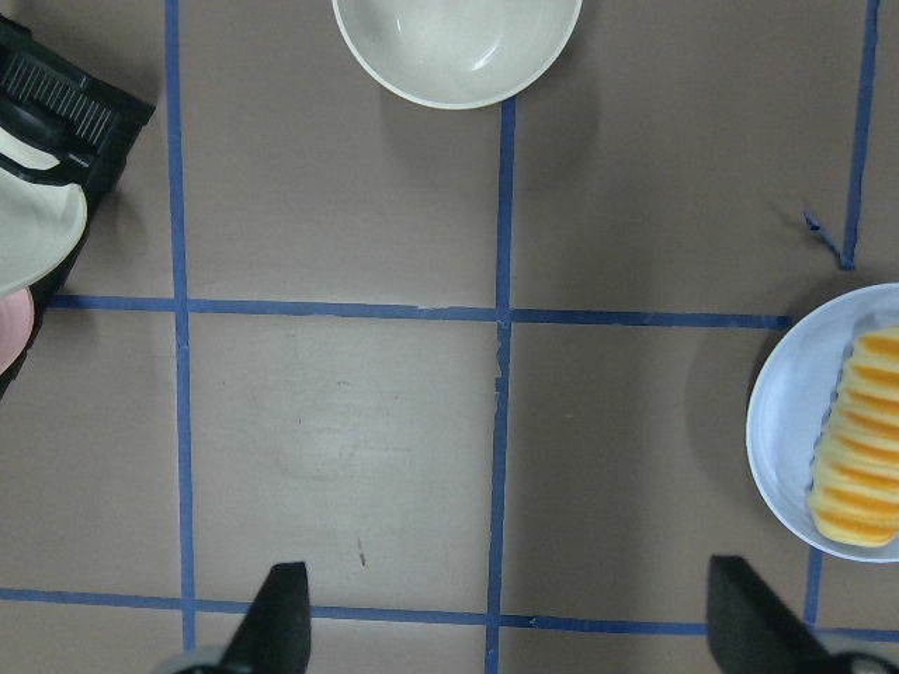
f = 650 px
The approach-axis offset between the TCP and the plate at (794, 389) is 310 millimeters.
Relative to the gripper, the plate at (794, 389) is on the right.
